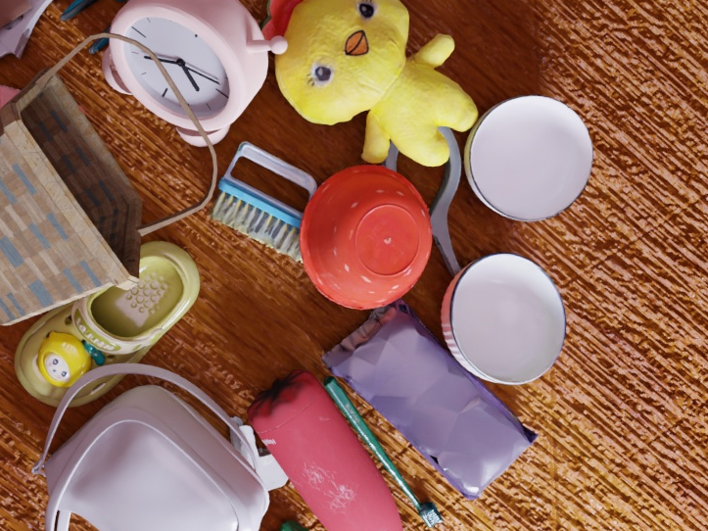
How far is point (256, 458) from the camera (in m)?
0.823
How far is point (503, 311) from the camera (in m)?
0.796
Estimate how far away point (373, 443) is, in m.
0.833
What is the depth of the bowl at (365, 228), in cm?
78.8
